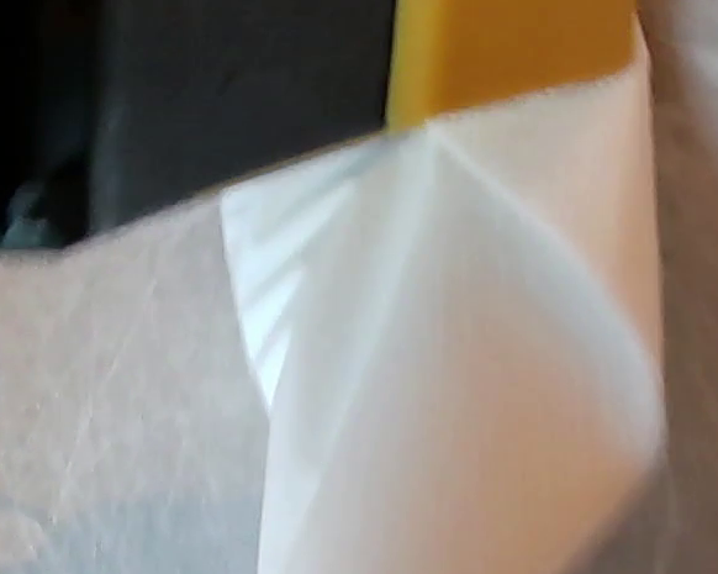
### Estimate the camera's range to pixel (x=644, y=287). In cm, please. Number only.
9.9

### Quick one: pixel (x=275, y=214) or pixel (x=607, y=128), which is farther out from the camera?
pixel (x=275, y=214)

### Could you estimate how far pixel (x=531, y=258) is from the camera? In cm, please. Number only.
10.5

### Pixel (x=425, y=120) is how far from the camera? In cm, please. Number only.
8.4

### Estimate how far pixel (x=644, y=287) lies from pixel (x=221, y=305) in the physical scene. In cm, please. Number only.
10.4

